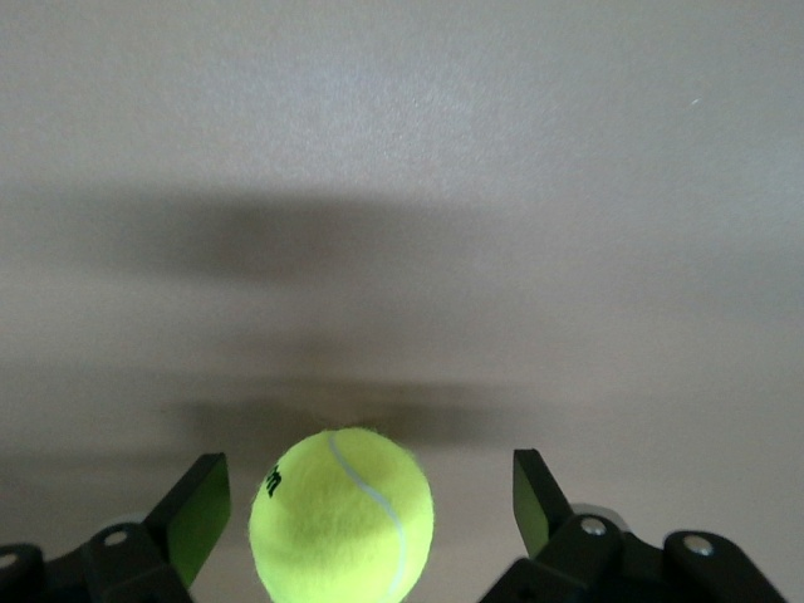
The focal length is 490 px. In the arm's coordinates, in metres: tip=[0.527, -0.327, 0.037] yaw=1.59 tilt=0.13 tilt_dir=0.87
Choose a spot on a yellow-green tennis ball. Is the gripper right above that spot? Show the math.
Yellow-green tennis ball: at (342, 509)
Going straight down, the gripper lands at: (372, 480)
Error right in the image ≈ -0.010 m
Error up in the image ≈ 0.000 m
Image right, in the arm's axes = (cos(yaw), sin(yaw)) = (cos(1.59), sin(1.59)) = (-0.019, 1.000)
Image up, in the arm's axes = (-sin(yaw), cos(yaw)) = (-1.000, -0.019)
Move = error right × image right + error up × image up = -0.010 × (-0.019, 1.000) + 0.000 × (-1.000, -0.019) = (0.000, -0.010) m
New position = tip + move = (0.527, -0.327) + (0.000, -0.010) = (0.527, -0.337) m
Distance to move = √(0.000² + (-0.010)²) = 0.010 m
Lined up (within 0.02 m)? 0.010 < 0.02, so yes
